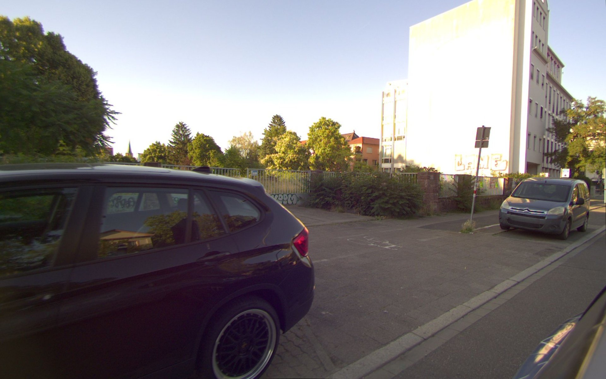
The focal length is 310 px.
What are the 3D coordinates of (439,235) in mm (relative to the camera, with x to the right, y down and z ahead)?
(3802, 1290, 8500)

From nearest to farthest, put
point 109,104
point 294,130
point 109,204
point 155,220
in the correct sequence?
point 109,204 → point 155,220 → point 109,104 → point 294,130

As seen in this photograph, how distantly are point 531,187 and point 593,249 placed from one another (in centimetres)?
424

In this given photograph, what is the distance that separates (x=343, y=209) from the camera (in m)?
13.2

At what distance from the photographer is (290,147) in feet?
235

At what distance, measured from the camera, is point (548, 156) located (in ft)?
142

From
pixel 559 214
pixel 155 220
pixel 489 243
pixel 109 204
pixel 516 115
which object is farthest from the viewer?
pixel 516 115

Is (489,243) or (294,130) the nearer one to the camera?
(489,243)

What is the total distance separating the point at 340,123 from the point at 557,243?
5461 cm

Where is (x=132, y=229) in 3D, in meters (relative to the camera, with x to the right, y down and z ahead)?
(-1.68, 0.43, 3.17)

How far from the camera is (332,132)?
212 ft

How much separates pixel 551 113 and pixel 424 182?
43246mm

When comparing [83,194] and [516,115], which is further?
[516,115]

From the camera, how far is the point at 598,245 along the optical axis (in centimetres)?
813

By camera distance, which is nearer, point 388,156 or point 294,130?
point 388,156

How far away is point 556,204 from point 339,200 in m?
7.22

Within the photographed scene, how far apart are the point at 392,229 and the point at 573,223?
18.4 feet

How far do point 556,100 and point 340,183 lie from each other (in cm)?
4919

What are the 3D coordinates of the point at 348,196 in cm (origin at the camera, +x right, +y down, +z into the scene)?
(210, 44, 1311)

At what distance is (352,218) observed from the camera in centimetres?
1080

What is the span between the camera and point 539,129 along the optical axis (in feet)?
117

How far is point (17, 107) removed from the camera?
11.4 meters

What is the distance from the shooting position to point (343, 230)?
28.4 feet
